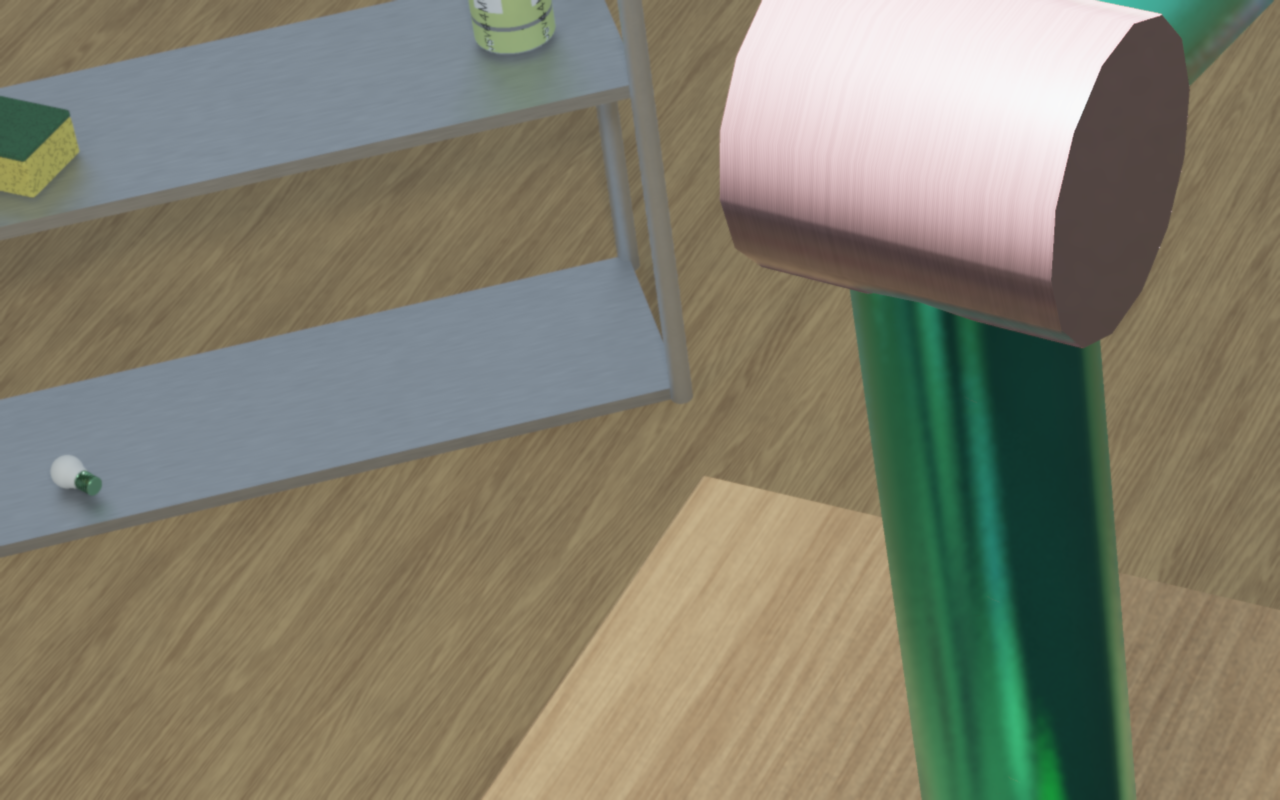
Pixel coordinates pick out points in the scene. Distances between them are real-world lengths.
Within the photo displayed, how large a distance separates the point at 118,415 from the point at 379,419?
23.1cm

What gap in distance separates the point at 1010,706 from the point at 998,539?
3.00 inches

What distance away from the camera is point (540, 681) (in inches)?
108.87

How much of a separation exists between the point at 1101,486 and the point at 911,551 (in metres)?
0.062

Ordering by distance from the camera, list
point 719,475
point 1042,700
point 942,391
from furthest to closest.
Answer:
point 719,475 > point 1042,700 > point 942,391

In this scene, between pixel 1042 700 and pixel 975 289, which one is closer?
pixel 975 289

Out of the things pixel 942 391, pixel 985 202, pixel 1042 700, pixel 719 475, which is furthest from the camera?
pixel 719 475

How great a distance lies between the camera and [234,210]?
3302 millimetres

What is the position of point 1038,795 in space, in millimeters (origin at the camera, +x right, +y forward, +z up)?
(131, 1170, -130)

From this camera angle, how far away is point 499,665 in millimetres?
2785

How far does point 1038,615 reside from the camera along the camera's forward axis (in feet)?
3.655

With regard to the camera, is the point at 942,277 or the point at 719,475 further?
the point at 719,475

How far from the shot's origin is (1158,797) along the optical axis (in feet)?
5.261

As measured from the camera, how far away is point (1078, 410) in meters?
1.070

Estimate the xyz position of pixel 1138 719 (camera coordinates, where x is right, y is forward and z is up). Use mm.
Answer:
(230, 1643, -147)

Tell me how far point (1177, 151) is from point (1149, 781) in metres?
0.624

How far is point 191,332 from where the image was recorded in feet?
10.380

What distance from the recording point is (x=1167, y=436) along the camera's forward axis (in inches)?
114.51

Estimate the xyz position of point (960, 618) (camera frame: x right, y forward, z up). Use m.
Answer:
(0.100, 1.116, -0.068)

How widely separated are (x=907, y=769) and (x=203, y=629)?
4.295 ft

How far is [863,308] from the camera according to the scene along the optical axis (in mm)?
1053

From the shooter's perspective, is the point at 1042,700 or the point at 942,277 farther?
the point at 1042,700

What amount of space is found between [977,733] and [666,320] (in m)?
1.813
